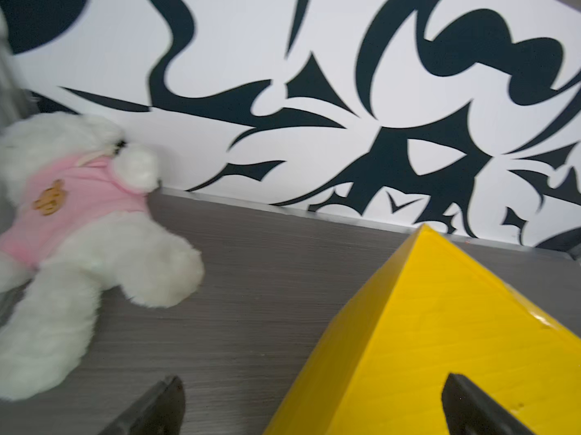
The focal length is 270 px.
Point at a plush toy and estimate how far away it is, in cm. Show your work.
Position in the image: (84, 241)
Edge pixels: (3, 134), (92, 332)
Apparent size = √((92 − 3)² + (332 − 134)²) = 217 px
Physical size ≈ 22.4 cm
Depth = focal length × physical size ÷ apparent size = 270 × 22.4 ÷ 217 = 27.9 cm
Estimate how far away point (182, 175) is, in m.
0.45
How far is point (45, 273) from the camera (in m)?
0.27
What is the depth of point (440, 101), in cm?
40.7
